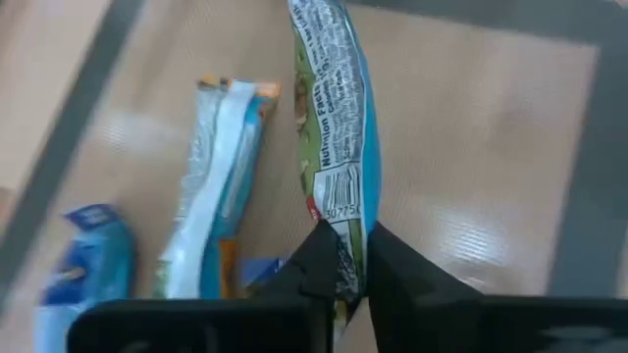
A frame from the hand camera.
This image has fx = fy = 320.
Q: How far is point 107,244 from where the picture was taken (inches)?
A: About 5.5 inches from the camera.
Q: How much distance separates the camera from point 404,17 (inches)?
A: Its depth is about 6.6 inches.
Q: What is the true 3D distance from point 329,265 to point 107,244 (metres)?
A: My estimate is 0.117 metres.
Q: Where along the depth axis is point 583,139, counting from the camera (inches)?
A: I'd say 5.5 inches.
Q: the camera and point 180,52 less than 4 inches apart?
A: No
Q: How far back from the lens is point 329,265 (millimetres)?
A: 72 millimetres.
